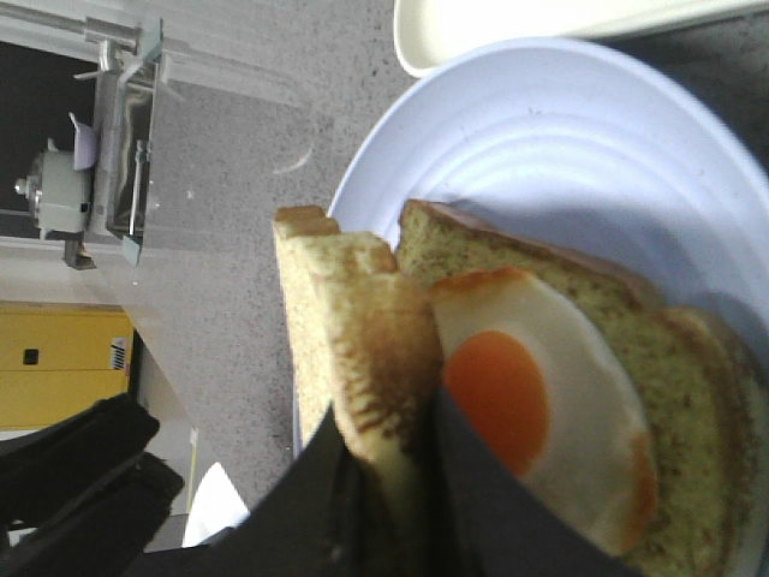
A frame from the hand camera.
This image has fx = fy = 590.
What's the approach distance from the fingertips to the bread near column 692, row 373, in centimeters?

~0.7 centimetres

side-to-side offset of the bread near column 692, row 373 from fingertips
Use centimeters.

right by 5.9 centimetres

